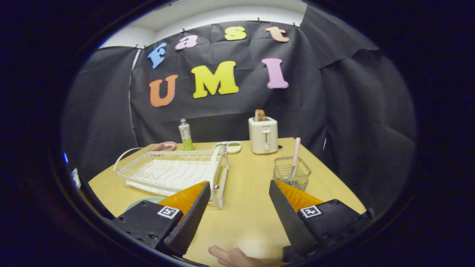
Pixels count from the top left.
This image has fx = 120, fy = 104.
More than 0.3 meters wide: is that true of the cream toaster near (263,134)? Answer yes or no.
No
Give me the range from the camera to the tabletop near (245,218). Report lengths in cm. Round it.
20 centimeters from the camera.
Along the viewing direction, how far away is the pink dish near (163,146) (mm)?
Roughly 724 millimeters.
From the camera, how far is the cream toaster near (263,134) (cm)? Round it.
I'd estimate 54 centimeters.
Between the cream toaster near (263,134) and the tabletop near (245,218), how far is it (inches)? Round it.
Around 16 inches.
